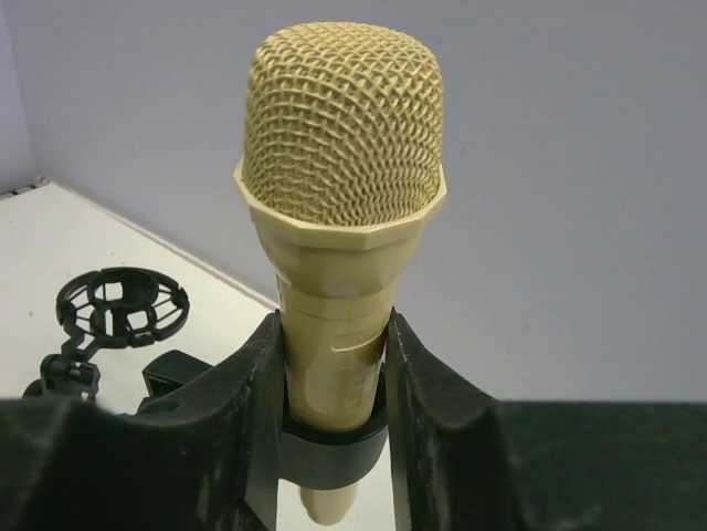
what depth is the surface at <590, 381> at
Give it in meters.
around 0.498 meters
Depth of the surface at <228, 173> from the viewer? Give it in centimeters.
around 57.7 centimeters
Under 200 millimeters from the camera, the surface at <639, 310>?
no
